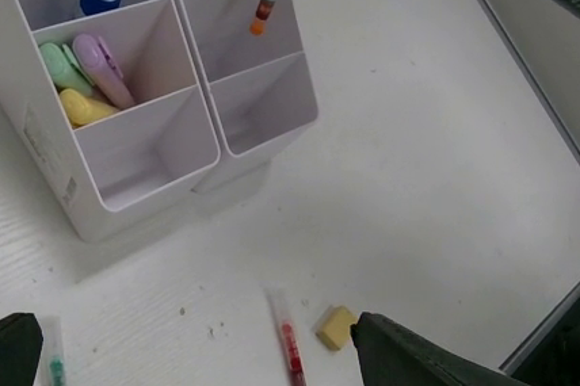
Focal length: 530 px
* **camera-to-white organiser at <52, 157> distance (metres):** 0.344
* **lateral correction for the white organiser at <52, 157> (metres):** left 0.101
